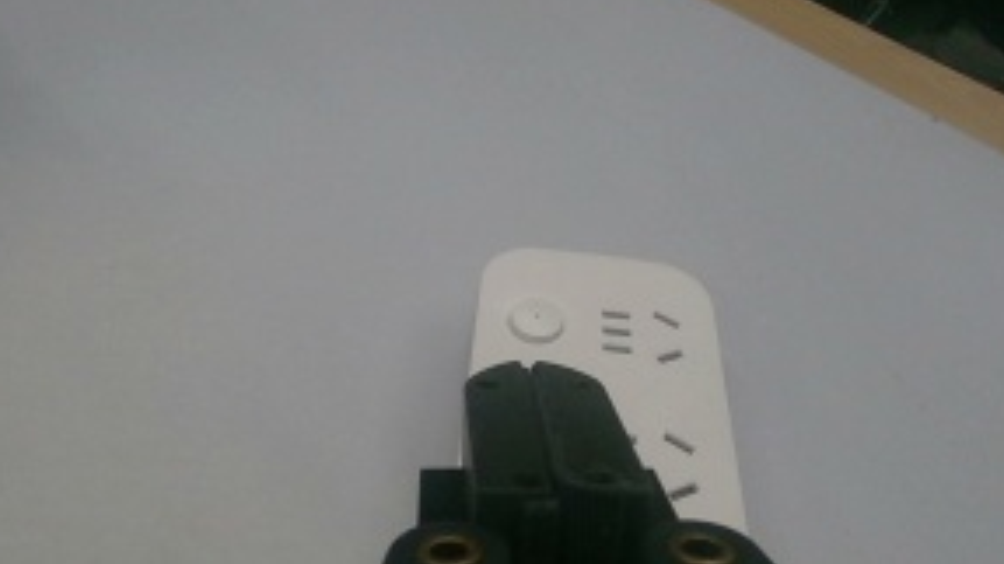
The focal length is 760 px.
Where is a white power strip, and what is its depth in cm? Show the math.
Location: (606, 317)
Edges: (494, 264), (730, 428)
Apparent size = √((730 − 494)² + (428 − 264)²) = 287 px
True size ≈ 8.0 cm
Distance = focal length × true size / apparent size = 760 × 8.0 / 287 = 21.2 cm
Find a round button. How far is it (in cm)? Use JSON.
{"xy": [533, 320], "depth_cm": 20.7}
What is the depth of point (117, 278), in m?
0.256
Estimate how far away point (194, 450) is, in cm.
21.4
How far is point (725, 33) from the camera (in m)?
0.406
